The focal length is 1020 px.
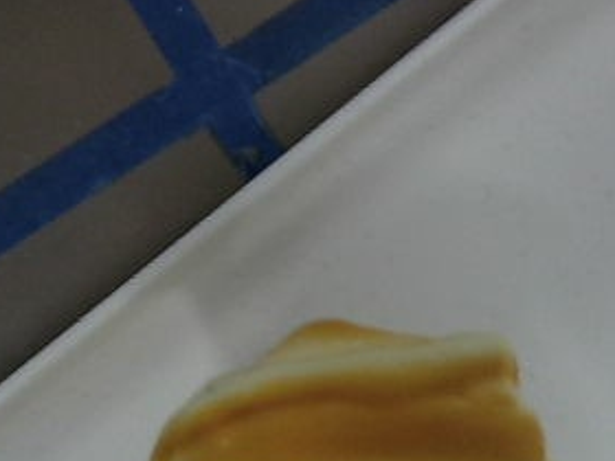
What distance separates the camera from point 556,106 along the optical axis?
0.644 feet

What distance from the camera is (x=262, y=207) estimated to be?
0.610 feet

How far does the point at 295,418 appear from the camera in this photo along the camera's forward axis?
146 millimetres

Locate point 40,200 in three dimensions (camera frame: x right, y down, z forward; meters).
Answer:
(-0.050, -0.006, 0.190)

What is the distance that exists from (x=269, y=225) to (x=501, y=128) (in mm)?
47

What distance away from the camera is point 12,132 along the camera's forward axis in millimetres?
190

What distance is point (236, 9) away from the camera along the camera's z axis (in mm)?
194

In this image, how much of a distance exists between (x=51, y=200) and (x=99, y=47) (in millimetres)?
30

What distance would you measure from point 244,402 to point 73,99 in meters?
0.07

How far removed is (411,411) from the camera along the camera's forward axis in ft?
0.48

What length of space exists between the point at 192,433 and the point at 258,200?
0.168 feet

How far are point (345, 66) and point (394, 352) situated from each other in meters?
0.07

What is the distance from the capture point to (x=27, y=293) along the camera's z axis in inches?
7.45

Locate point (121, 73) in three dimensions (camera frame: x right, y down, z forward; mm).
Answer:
(-34, -29, 192)

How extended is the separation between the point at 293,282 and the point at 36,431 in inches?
2.18

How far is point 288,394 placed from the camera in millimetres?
149

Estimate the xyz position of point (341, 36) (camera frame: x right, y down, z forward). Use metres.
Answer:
(0.006, -0.036, 0.196)

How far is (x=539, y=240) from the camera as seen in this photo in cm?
19.5
